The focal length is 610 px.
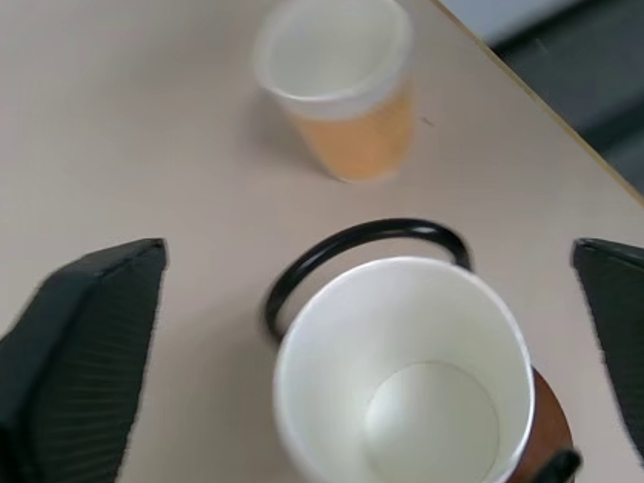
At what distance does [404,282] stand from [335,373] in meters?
0.048

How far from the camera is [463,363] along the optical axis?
241 millimetres

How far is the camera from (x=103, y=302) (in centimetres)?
7.6

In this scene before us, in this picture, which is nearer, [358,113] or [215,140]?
[358,113]

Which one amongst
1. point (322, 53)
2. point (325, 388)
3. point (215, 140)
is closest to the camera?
point (325, 388)

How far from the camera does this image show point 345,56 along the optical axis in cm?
28.7

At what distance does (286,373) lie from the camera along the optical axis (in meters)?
0.196

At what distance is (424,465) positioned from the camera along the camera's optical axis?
0.788ft

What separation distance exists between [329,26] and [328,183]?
0.088 metres

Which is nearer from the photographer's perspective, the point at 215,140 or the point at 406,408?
the point at 406,408

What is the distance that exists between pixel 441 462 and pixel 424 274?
0.277ft

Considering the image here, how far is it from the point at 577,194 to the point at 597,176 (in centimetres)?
1.4

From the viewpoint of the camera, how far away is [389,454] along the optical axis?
0.812 ft

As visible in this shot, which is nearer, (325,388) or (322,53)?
(325,388)

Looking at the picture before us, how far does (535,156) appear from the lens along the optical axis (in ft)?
1.028

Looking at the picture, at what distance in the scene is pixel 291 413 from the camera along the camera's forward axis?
7.58 inches

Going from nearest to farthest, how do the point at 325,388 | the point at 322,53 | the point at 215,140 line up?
the point at 325,388 < the point at 322,53 < the point at 215,140

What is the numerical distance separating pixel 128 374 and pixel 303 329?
12.0 cm

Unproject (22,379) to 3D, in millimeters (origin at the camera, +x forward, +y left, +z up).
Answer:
(62, 31, -14)

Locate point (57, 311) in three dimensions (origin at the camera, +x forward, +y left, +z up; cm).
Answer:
(7.0, 3.1, -0.8)

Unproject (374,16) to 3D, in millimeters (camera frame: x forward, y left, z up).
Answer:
(275, -24, 104)

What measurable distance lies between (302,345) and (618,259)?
12.7 cm

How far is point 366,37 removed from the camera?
0.281m
